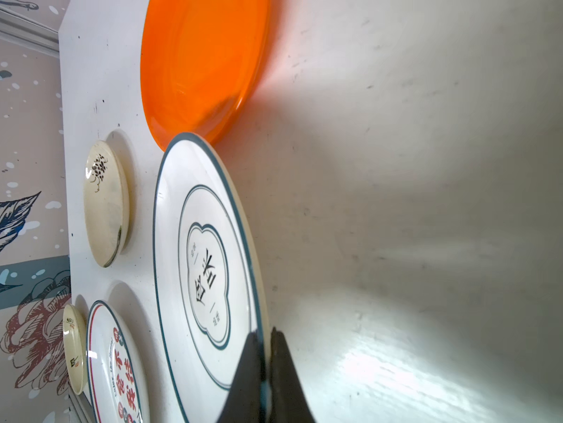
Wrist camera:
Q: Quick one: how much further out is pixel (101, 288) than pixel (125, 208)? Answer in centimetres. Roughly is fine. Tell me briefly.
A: About 11 cm further away.
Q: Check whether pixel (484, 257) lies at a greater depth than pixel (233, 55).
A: no
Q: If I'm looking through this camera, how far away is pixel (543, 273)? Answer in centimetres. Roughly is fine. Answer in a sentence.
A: The depth is 8 cm.
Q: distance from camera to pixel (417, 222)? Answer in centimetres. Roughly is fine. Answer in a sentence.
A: Pixel (417, 222) sits about 10 cm away.
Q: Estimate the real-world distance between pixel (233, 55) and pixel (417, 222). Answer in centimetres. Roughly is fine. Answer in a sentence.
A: My estimate is 14 cm.
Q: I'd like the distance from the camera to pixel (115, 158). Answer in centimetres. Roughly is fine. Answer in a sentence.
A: It's roughly 26 cm from the lens.
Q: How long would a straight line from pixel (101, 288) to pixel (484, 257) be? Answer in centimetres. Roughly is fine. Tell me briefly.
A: Roughly 46 cm.
